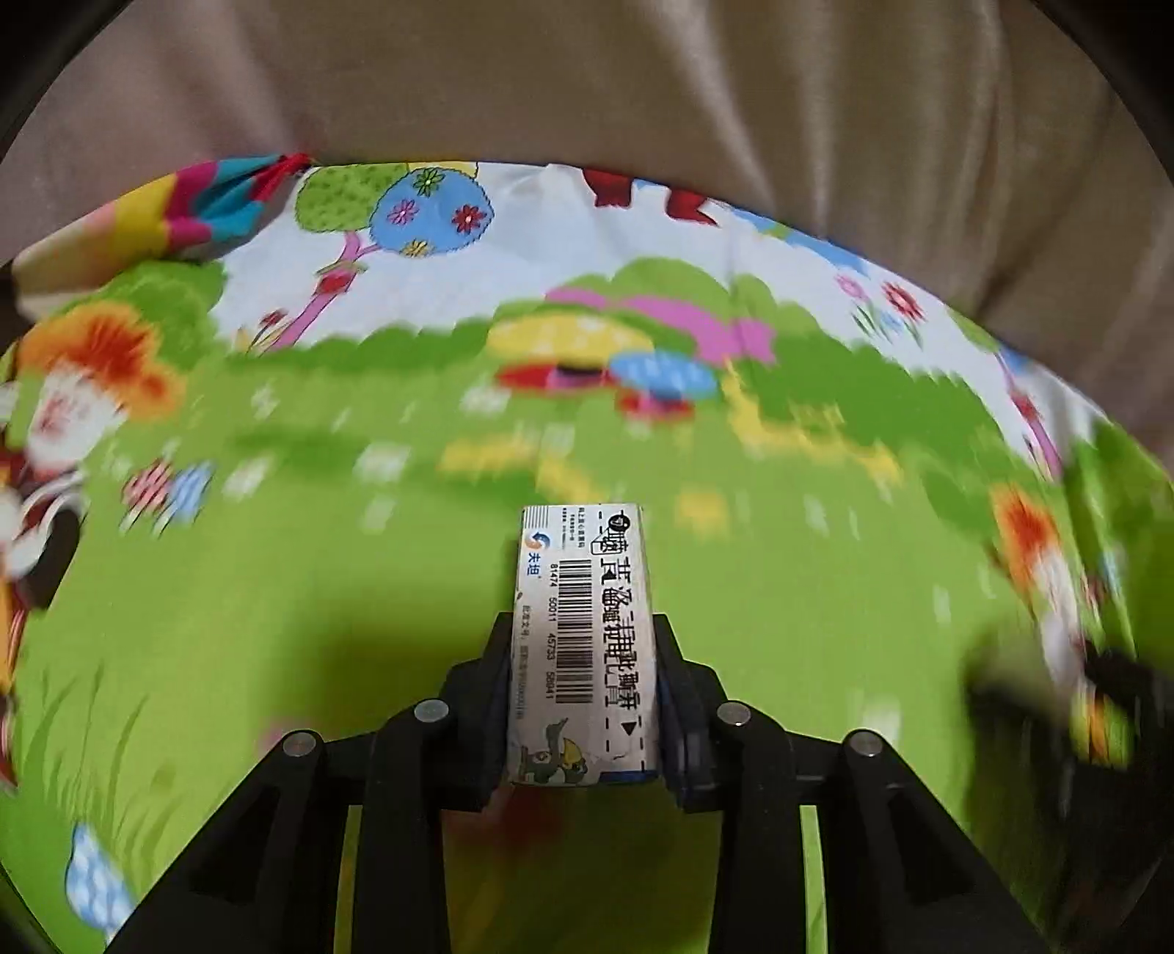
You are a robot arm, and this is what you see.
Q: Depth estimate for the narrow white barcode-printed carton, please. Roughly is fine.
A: Roughly 10 cm
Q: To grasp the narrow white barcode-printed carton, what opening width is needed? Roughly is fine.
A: Roughly 3 cm
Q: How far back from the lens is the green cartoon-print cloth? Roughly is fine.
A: Roughly 12 cm
